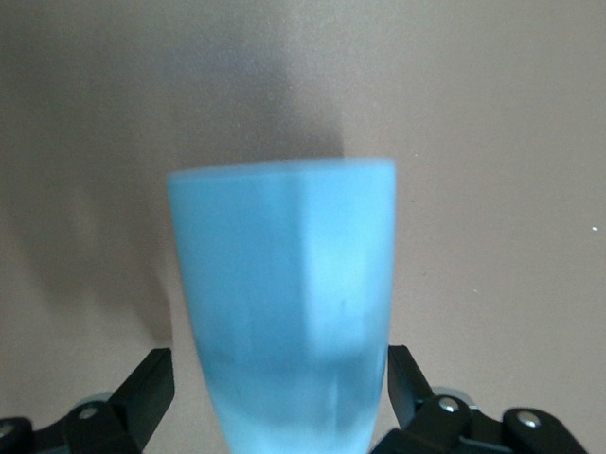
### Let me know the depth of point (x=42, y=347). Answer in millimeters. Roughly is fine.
154 mm.

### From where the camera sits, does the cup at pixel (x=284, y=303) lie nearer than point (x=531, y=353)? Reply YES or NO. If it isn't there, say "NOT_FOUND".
YES.

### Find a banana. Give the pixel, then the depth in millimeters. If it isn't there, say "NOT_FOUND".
NOT_FOUND

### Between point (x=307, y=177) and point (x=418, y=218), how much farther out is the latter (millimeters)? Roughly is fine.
67 mm.

